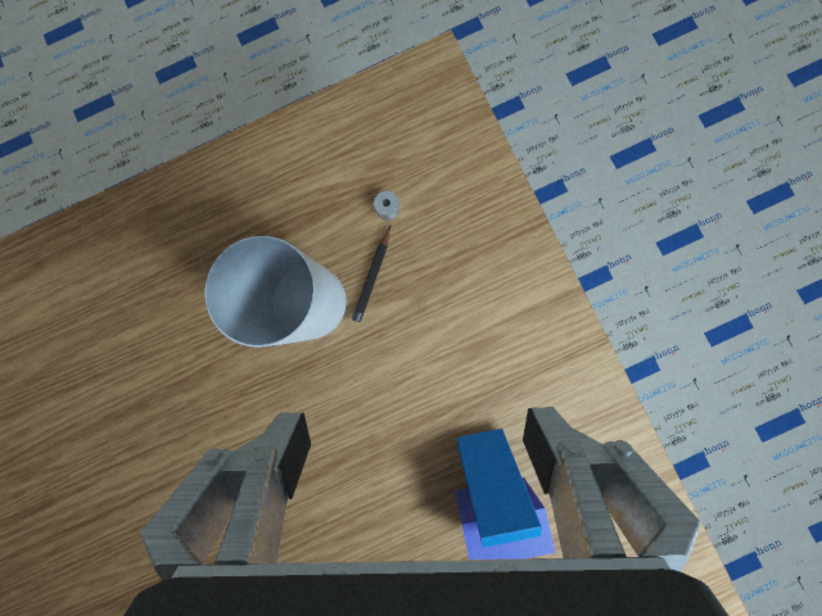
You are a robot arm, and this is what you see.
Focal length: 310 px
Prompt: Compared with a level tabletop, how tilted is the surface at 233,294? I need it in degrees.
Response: 89 deg.

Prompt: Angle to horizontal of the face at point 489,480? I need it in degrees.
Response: 52 deg.

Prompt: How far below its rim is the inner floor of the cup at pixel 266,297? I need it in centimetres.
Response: 9 centimeters.

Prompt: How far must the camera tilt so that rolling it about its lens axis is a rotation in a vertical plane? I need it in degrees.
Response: 86 deg.

